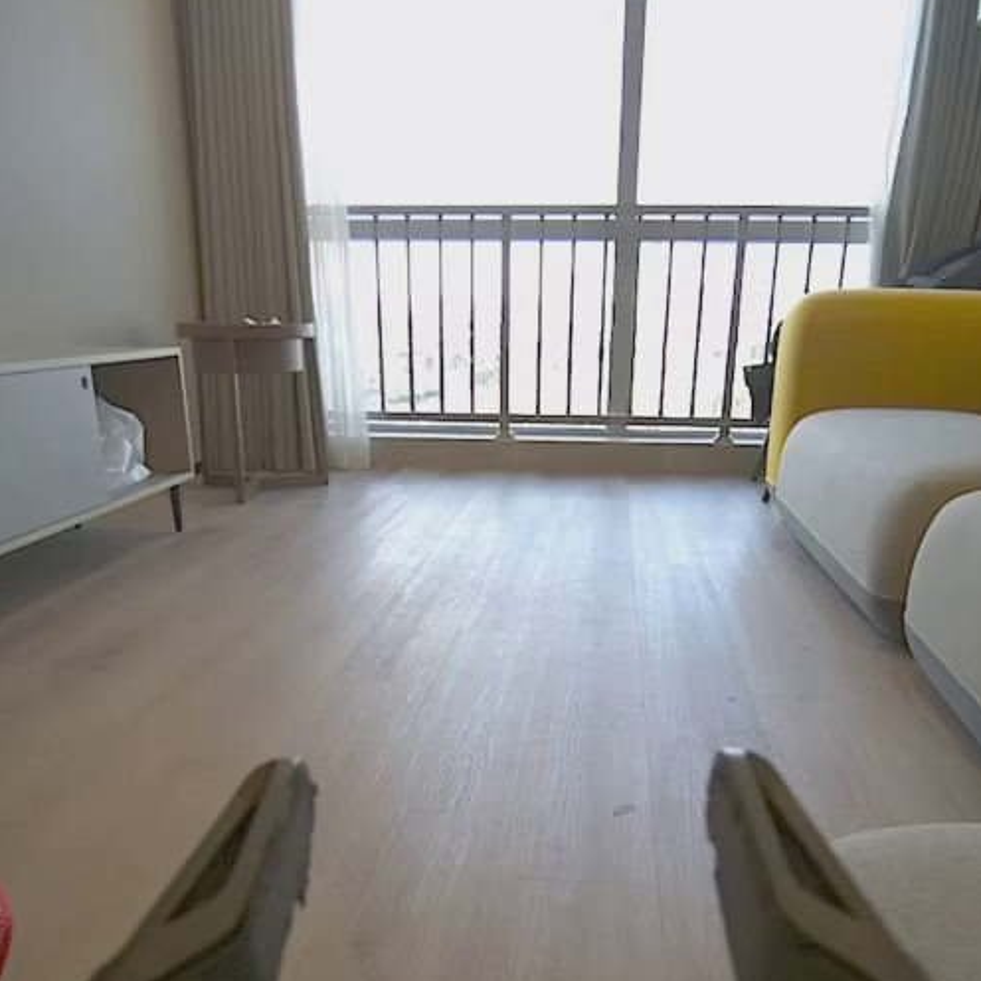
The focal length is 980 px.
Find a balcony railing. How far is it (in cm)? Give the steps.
Pixel: (558, 317)
Edges: (609, 208), (609, 428)
Size in pixels = 428 - 208 = 220 px
Physical size: about 80.0 cm
Distance = focal length * physical size / size in pixels = 980 * 80.0 / 220 = 356.4 cm
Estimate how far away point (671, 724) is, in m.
1.489
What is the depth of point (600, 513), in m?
2.912
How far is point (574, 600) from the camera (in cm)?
209.2
